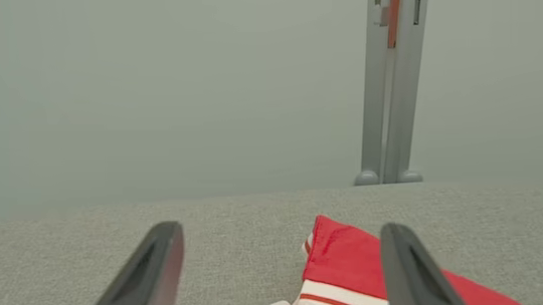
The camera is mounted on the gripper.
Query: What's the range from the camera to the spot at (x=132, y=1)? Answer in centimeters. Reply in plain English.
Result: The camera sees the spot at (x=132, y=1) at a depth of 68.1 cm.
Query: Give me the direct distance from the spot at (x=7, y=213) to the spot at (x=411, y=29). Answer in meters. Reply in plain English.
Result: The segment joining the spot at (x=7, y=213) and the spot at (x=411, y=29) has a length of 0.680 m.
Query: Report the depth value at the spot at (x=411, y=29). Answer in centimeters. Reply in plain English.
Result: The range from the camera to the spot at (x=411, y=29) is 71.1 cm.
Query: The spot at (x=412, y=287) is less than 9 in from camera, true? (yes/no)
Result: yes
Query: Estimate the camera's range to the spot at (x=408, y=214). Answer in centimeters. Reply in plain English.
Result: From the viewpoint of this photo, the spot at (x=408, y=214) is 41.6 cm away.
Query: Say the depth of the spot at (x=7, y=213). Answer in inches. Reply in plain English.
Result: The z-distance from the camera to the spot at (x=7, y=213) is 30.8 in.
